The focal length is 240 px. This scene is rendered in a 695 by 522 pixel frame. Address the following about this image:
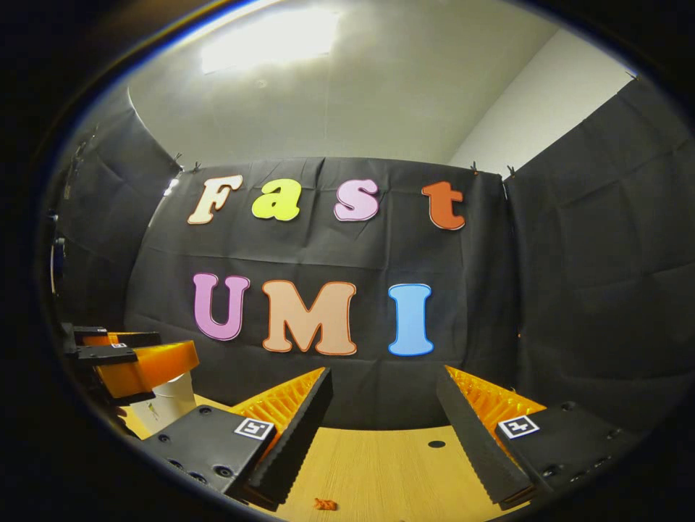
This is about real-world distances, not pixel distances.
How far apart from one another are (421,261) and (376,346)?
389 millimetres

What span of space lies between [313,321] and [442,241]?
0.602 m

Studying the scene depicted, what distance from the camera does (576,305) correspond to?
0.497 meters

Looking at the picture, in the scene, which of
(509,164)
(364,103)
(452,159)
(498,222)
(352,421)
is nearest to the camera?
(352,421)

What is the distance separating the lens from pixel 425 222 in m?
0.924

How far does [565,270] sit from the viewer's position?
0.580 metres

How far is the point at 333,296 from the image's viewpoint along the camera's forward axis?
2.702 feet

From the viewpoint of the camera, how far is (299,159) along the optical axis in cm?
114.3

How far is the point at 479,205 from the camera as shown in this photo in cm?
95.4

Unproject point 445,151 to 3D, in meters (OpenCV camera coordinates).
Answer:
(1.031, -1.433, 2.255)

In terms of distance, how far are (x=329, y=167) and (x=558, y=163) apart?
106.9 cm

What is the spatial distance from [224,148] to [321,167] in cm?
196.5

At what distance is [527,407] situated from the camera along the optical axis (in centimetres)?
6.9

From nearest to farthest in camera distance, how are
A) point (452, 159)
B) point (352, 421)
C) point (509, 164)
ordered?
point (352, 421) → point (509, 164) → point (452, 159)

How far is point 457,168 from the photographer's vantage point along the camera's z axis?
1.078 m

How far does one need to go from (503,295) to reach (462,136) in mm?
2102

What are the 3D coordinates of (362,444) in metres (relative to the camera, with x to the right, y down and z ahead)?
(0.018, 0.681, 0.559)

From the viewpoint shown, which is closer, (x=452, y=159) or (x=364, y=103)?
(x=364, y=103)

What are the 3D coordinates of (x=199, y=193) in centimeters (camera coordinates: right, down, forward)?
(-84.6, -44.3, 110.1)

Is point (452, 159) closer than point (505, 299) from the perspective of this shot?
No

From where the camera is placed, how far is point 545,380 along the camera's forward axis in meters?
0.519

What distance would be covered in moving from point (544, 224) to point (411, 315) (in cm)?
70.6

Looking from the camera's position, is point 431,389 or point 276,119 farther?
point 276,119
